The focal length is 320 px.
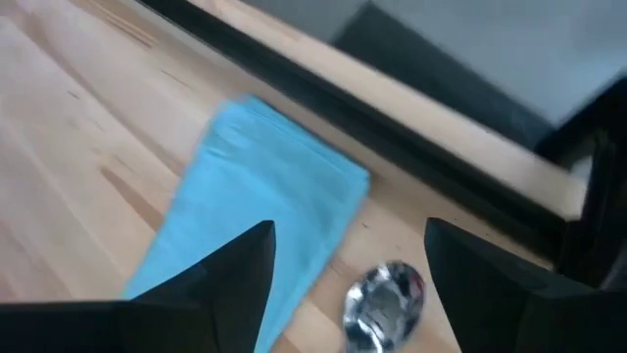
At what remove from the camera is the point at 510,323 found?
0.210 feet

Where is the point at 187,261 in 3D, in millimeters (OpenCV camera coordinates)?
(-92, 58, 221)

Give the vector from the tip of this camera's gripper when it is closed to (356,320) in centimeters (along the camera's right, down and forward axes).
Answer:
(1.0, 6.0, 6.5)

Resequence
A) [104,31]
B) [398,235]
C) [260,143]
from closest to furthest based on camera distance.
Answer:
[398,235] < [260,143] < [104,31]

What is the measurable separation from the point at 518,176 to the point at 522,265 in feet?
0.351

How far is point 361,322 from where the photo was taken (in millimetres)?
172

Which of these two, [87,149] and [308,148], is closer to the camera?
[308,148]

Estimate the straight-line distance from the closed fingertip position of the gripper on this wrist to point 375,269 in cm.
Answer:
7.3

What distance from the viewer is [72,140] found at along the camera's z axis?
0.292 metres

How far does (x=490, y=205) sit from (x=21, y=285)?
379mm

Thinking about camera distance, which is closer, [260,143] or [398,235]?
[398,235]

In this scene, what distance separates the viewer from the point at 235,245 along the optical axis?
0.271 ft

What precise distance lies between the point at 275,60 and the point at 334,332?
177mm

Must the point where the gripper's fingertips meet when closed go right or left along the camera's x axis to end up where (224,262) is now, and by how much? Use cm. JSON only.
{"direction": "left", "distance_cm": 3.2}

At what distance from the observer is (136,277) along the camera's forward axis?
23.1 centimetres

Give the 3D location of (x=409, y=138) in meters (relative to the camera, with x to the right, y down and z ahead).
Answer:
(0.051, -0.022, 0.180)

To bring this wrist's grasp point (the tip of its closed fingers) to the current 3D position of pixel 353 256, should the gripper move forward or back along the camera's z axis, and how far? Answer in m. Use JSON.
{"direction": "forward", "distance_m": 0.080}

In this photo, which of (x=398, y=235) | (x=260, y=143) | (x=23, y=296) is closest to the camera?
(x=398, y=235)

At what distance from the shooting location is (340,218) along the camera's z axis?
185 mm

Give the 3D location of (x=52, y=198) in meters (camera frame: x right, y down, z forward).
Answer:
(-0.244, 0.019, 0.287)

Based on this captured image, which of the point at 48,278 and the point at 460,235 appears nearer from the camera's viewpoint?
the point at 460,235

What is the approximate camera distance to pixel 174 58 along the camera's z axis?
0.878 ft

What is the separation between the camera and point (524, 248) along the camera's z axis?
16.0 centimetres

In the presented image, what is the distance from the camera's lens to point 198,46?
0.261 metres

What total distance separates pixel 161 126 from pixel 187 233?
0.096m

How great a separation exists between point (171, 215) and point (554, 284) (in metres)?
0.225

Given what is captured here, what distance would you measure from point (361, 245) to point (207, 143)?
0.128 m
